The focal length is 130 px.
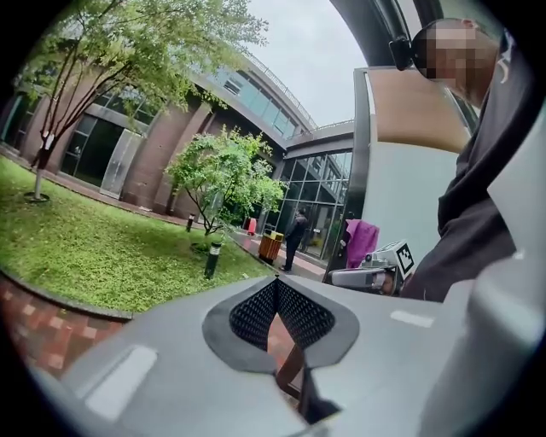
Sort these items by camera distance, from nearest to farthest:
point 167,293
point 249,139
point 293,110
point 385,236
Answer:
point 385,236, point 167,293, point 249,139, point 293,110

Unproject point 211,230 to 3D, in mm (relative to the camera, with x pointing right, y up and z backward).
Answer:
(-1476, -348, -2811)

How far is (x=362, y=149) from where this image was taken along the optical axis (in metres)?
0.543

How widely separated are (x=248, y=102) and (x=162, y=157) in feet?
16.586

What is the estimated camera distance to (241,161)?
2.128 meters

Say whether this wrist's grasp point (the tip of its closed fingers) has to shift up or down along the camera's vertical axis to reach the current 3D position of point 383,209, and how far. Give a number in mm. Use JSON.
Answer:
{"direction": "up", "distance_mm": 80}

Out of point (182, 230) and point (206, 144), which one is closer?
point (206, 144)

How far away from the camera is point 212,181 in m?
2.103

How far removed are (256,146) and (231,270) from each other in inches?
103.52

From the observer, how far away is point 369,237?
400 mm

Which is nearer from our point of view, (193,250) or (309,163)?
(193,250)

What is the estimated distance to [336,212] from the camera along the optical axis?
5.292 metres

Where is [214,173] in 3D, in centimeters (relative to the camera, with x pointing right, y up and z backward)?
(-106.1, 74.9, -210.0)

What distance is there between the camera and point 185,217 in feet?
15.633

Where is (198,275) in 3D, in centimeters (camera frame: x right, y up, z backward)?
(-108.7, -84.8, -158.8)

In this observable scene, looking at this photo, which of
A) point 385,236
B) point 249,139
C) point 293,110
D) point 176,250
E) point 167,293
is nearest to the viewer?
point 385,236

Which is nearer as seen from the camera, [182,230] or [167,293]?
[167,293]

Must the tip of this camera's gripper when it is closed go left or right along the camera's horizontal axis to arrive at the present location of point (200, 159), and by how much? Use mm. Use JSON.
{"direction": "left", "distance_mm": 1430}

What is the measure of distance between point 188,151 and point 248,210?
5.310 feet

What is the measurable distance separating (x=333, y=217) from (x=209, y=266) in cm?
514.5

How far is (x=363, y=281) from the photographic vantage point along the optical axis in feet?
0.615

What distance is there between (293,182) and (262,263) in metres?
5.276

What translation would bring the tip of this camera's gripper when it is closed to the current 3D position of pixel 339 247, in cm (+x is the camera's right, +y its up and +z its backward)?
(27.7, -8.4, -41.6)

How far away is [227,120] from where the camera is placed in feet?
17.583

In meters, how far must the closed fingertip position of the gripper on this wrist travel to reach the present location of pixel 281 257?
4.274

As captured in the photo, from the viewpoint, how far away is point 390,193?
441 millimetres

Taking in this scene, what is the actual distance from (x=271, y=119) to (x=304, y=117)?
187.0 cm
